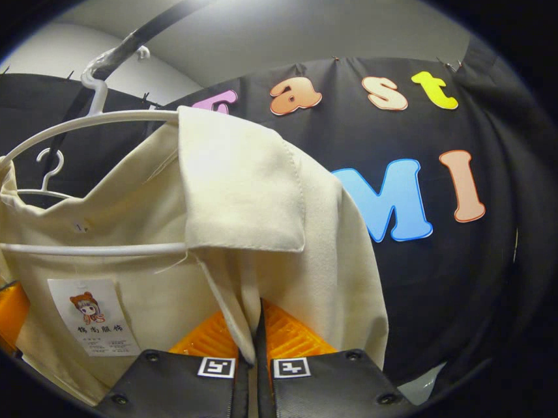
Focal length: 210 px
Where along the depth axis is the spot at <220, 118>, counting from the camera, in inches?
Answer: That's 4.2 inches.
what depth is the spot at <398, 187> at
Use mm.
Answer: I'd estimate 581 millimetres.
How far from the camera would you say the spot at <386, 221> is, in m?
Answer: The depth is 0.576 metres.
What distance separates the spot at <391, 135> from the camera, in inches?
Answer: About 24.3 inches from the camera.
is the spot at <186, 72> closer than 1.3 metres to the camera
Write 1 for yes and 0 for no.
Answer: 0
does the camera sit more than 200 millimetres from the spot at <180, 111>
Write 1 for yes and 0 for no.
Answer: 0
